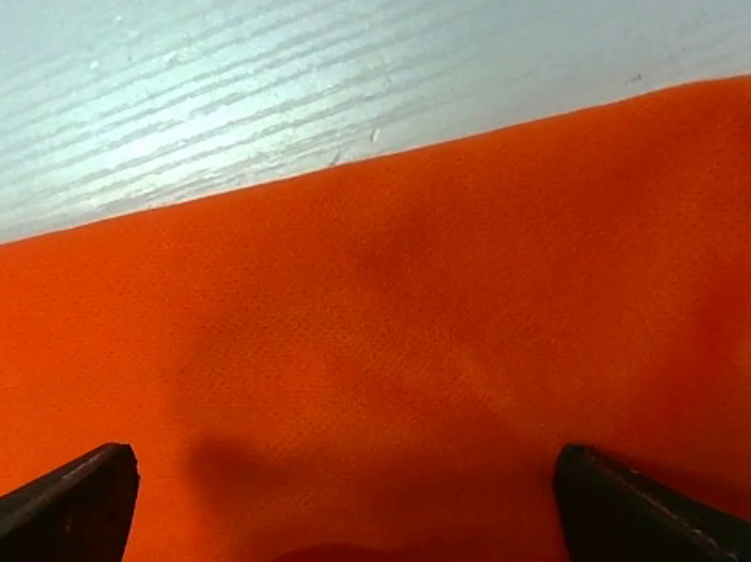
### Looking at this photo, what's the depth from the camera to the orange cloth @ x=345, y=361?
13.9 cm

